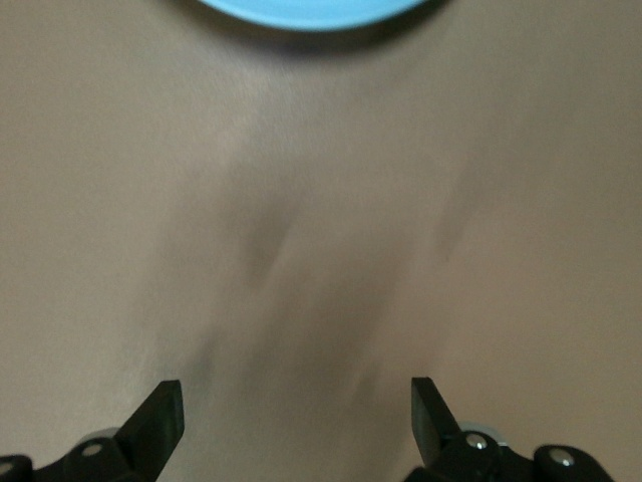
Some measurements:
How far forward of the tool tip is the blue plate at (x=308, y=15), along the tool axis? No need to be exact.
about 22 millimetres
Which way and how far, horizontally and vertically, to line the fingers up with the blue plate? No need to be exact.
right 5 millimetres, up 157 millimetres
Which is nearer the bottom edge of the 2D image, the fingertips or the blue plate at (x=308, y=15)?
the fingertips
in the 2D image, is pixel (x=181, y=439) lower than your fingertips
yes
